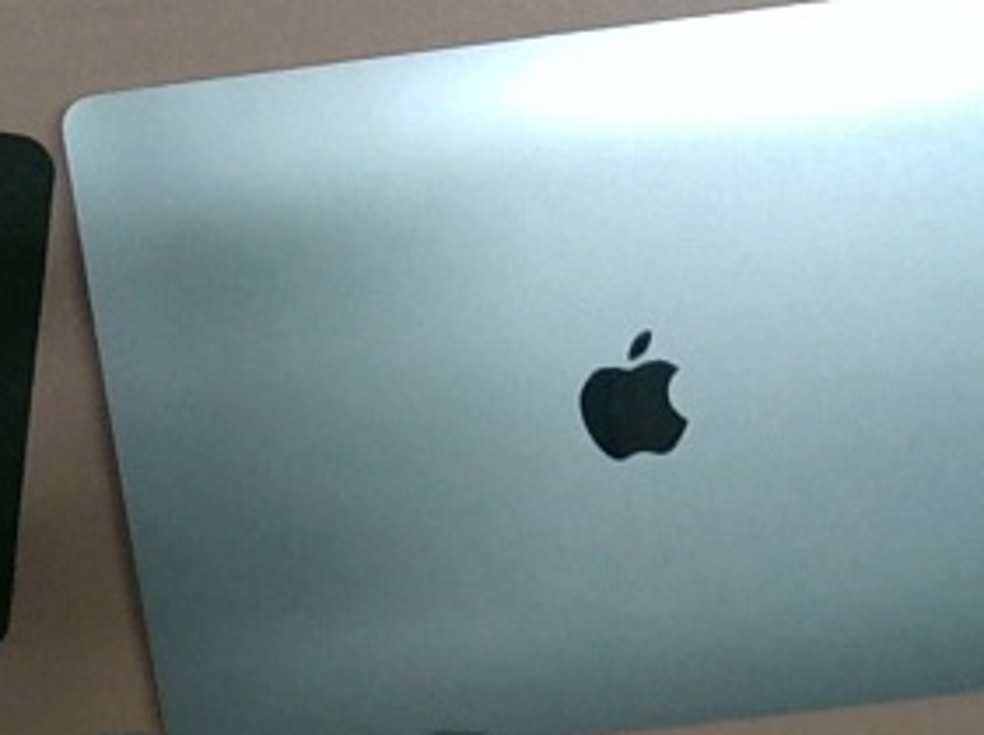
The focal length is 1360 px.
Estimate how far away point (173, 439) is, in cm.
40.3
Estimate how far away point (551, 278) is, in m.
0.393
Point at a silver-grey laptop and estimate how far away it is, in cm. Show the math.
Location: (667, 372)
Edges: (594, 33), (677, 721)
Size in the image = sqrt((677 - 594)^2 + (721 - 33)^2) = 693 px
Actual size ≈ 20.9 cm
Depth = focal length * actual size / size in the image = 1360 * 20.9 / 693 = 41.0 cm
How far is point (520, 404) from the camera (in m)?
0.399
